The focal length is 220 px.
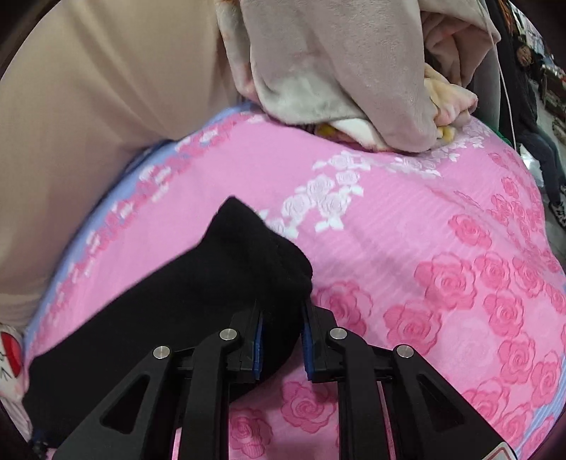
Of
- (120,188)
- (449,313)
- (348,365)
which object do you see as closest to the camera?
(348,365)

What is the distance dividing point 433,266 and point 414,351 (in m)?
0.069

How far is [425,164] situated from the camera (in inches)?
9.08

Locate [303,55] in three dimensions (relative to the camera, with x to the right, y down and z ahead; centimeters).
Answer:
(2.4, -23.4, 20.7)

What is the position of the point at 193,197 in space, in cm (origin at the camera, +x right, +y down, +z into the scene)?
(-10.6, -4.7, 23.7)

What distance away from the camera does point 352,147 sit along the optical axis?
251mm

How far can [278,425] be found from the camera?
8.7 cm

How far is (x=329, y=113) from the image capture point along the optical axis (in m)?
0.242

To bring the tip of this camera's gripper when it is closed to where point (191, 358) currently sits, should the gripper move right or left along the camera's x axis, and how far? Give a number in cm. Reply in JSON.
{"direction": "left", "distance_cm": 3.6}

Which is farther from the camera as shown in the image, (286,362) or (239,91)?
(239,91)

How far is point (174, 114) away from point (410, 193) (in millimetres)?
389

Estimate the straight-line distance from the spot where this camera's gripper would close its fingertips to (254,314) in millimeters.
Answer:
40

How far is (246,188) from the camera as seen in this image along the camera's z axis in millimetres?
214

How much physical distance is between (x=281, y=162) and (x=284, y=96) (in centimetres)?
11.6

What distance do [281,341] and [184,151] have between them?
0.346 m

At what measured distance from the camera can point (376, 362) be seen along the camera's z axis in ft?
0.217

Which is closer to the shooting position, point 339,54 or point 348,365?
point 348,365

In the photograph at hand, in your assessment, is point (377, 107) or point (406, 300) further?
point (377, 107)

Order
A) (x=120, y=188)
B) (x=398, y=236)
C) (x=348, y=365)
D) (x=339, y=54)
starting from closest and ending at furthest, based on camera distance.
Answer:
1. (x=348, y=365)
2. (x=398, y=236)
3. (x=339, y=54)
4. (x=120, y=188)

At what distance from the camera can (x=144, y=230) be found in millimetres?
242

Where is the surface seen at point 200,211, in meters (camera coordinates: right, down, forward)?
(-0.088, -0.028, 0.217)

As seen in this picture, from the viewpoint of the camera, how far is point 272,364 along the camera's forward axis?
10.3 cm

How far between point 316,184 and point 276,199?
3.7 cm

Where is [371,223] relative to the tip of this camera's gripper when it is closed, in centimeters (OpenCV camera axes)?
(6.0, -4.7, 1.6)

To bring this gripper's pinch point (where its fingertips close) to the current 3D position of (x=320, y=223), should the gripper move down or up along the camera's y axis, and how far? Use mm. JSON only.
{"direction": "up", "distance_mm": 48}

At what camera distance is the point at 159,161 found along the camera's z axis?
351mm

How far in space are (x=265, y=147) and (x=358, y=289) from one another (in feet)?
0.655
